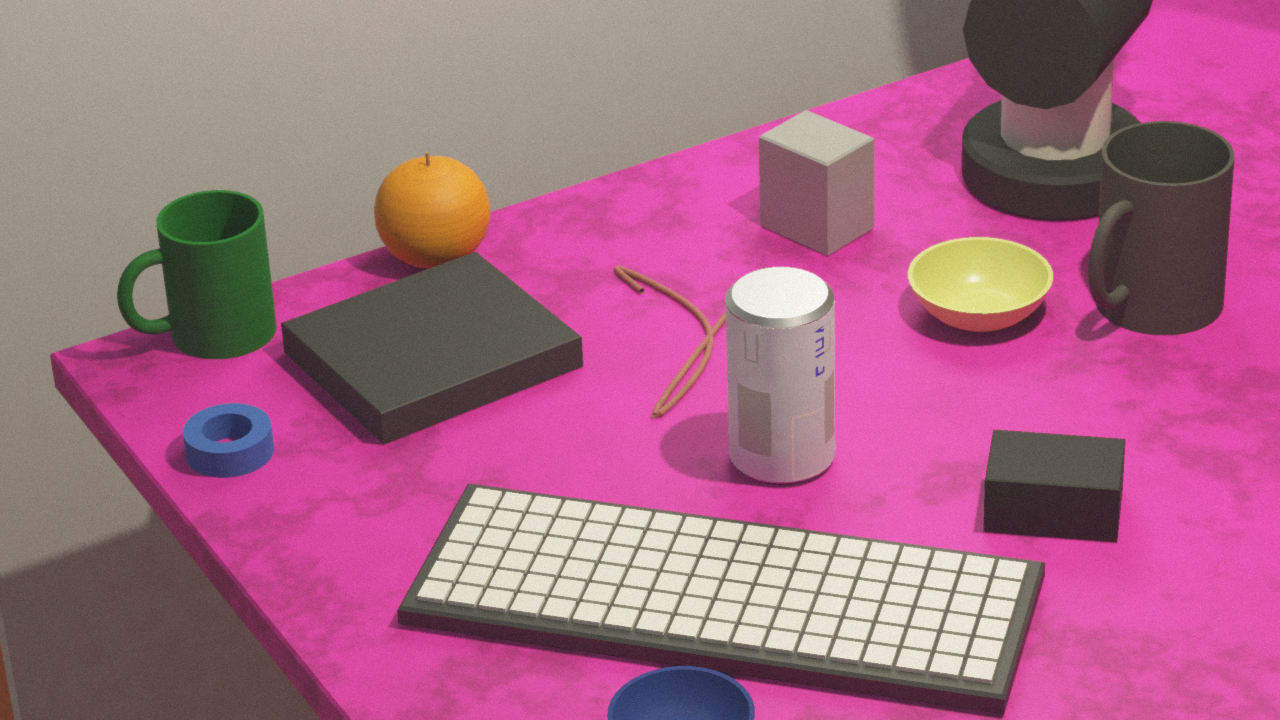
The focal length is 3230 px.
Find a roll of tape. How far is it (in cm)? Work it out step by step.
Position in the image: (231, 453)
Edges: (185, 446), (272, 434)
Span in pixels = sqrt((272 - 185)^2 + (446 - 434)^2) = 88 px
Actual span: about 5.5 cm
Distance from the camera = focal length * actual span / span in pixels = 3230 * 5.5 / 88 = 201.9 cm
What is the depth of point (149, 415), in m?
2.09
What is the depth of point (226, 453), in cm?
201.4
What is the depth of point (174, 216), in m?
2.14
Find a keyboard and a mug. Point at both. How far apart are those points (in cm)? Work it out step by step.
Keyboard: pixel (729, 596), depth: about 187.5 cm
Mug: pixel (209, 276), depth: about 210.3 cm
Offset across the image: about 38.3 cm
Depth offset = 210.3 - 187.5 = 22.8 cm
Distance = sqrt(offset across the image^2 + depth offset^2) = sqrt(38.3^2 + 22.8^2) = 44.6 cm
